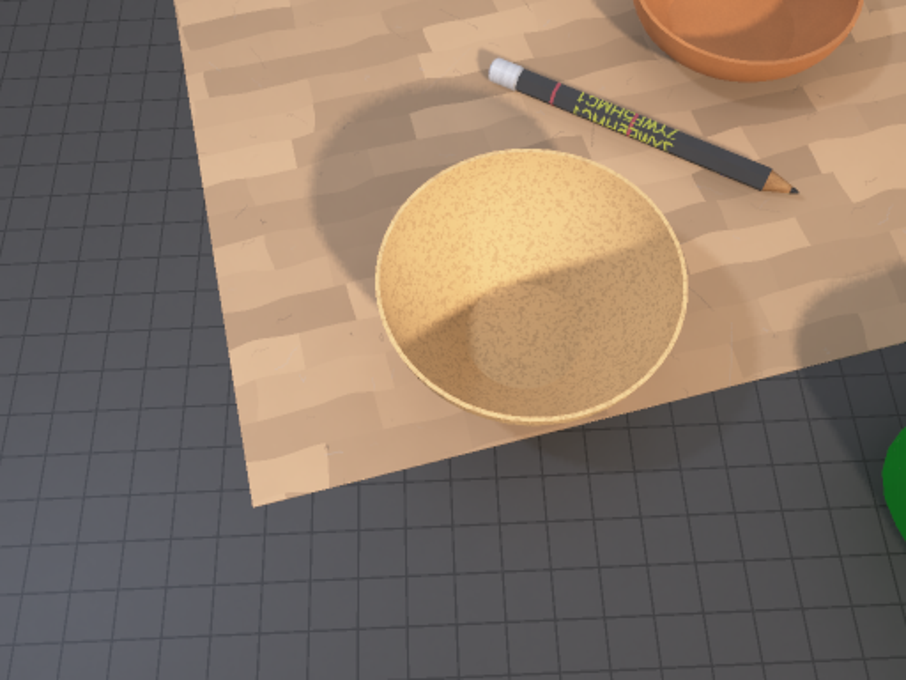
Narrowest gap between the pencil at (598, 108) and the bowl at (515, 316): 0.053 m
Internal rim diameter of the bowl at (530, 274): 0.084 m
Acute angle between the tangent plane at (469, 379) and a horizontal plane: 49°
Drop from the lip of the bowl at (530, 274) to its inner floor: 0.039 m
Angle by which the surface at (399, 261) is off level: 68°
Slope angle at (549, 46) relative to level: 0°
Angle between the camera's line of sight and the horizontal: 65°
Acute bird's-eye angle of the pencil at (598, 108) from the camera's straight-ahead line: 58°
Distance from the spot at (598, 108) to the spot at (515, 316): 0.085 m
